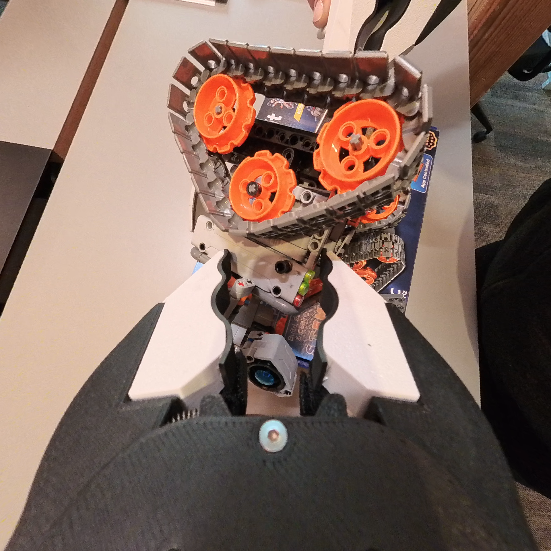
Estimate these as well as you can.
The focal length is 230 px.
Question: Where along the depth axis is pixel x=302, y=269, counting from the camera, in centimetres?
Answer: 12.8

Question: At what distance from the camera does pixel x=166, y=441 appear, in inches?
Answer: 1.9

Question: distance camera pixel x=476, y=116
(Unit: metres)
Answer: 1.466

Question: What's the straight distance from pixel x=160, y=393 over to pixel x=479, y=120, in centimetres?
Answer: 234.9

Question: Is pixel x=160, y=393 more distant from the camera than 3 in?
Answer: No

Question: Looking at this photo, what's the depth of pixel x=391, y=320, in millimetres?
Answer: 83

